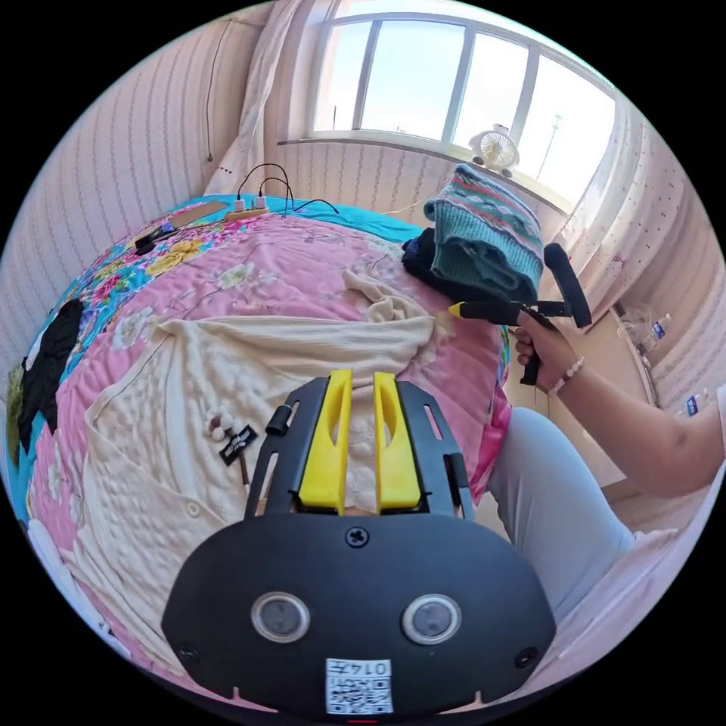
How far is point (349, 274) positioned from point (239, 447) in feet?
1.319

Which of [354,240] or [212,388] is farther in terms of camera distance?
[354,240]

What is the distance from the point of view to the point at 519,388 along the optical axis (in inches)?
45.53

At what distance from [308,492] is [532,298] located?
504mm

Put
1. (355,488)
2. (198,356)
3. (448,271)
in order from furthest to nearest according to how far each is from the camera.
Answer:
1. (448,271)
2. (198,356)
3. (355,488)

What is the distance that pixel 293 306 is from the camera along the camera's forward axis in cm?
39.6

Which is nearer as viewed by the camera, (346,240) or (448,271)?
(448,271)

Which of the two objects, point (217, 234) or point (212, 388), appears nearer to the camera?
point (212, 388)

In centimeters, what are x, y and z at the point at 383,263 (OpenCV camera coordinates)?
(4.5, -28.7, 52.9)

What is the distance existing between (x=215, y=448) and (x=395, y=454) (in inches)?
10.33

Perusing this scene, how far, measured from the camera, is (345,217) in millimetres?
717

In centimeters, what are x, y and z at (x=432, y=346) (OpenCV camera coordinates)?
(12.2, -4.5, 38.2)

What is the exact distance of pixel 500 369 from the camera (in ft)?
1.280

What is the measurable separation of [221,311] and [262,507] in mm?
444

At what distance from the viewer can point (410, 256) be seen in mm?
498

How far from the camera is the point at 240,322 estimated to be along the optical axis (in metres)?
0.345

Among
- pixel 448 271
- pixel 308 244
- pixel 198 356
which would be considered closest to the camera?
pixel 198 356

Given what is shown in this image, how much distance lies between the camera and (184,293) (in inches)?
15.27

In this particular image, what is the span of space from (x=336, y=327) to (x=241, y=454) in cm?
24.2

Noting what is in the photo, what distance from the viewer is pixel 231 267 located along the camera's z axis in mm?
458

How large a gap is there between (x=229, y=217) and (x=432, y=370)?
1.051 metres

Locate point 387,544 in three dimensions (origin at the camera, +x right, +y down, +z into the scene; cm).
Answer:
(0.5, 4.5, 4.4)

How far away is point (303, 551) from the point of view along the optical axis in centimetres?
4.1
